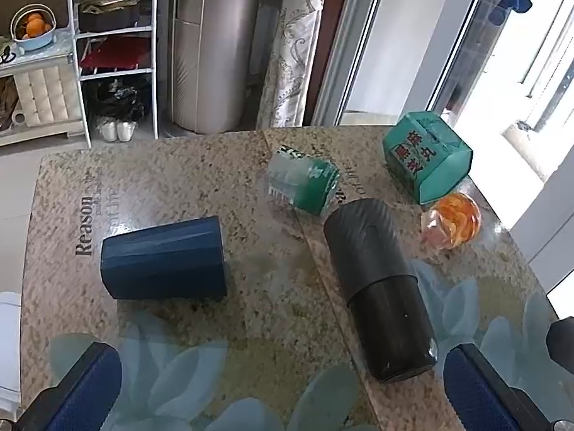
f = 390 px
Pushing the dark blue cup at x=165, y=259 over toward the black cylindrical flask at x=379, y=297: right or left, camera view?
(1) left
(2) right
2
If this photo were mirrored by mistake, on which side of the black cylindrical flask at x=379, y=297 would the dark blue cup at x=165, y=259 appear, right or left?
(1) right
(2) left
1
